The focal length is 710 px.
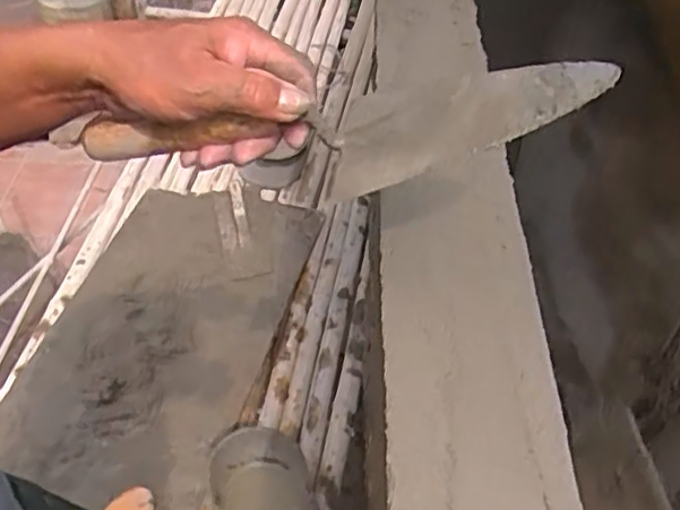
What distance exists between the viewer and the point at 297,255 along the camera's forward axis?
177.5 cm

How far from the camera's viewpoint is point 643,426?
1802 mm

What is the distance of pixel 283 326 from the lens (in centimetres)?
164.4

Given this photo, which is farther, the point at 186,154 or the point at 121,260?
the point at 121,260

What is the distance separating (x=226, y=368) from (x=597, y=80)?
129.4 centimetres

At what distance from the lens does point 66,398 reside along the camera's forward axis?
150.1 centimetres

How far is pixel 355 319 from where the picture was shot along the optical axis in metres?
1.652

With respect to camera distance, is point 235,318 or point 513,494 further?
point 235,318

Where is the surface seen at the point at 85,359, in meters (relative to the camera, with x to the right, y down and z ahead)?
(-0.547, 0.223, 1.525)

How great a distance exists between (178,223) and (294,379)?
1.777ft

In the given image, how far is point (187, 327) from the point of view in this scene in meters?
1.645

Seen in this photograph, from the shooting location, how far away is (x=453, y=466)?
441mm

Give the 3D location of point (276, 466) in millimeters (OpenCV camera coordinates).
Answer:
(-116, 383, 1312)

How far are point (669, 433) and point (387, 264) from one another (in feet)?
4.657

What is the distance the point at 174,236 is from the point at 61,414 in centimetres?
52.9

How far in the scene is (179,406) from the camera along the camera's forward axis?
1496 mm

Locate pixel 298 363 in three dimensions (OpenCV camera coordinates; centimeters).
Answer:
(-9.4, 24.1, 159.5)

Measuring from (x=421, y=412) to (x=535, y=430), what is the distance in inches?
2.90

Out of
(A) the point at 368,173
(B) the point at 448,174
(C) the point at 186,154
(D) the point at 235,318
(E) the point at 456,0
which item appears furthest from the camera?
(D) the point at 235,318

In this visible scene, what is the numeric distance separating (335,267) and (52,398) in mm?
704

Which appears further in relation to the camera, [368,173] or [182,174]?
[182,174]

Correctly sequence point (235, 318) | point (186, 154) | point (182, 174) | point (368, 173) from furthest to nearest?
point (182, 174) → point (235, 318) → point (186, 154) → point (368, 173)

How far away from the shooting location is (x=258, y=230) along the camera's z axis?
71.23 inches
